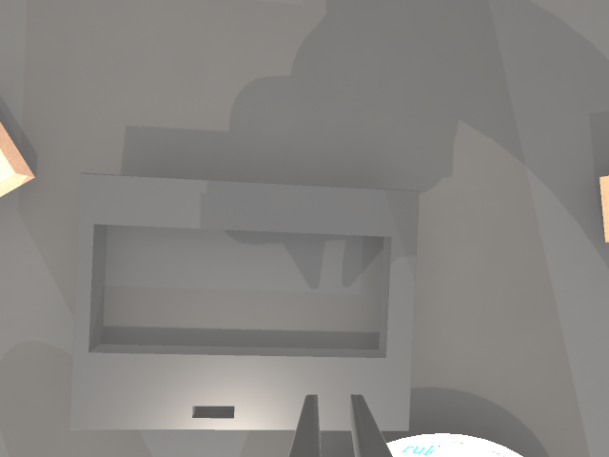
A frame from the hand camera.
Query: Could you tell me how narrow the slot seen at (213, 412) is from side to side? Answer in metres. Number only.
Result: 0.005
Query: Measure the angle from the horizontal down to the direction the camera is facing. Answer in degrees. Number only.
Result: 85
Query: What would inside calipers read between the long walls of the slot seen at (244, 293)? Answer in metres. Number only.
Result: 0.051
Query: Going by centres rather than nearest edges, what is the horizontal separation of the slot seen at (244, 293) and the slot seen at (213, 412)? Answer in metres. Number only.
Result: 0.050
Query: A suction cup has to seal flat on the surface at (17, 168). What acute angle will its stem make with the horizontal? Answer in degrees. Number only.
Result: 1
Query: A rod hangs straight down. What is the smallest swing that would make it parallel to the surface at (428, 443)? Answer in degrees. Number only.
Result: 47
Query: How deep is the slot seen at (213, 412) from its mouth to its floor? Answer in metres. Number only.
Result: 0.007
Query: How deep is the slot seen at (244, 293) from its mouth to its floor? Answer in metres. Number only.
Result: 0.012
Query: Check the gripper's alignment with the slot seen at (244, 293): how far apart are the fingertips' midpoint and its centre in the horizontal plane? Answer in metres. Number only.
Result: 0.042
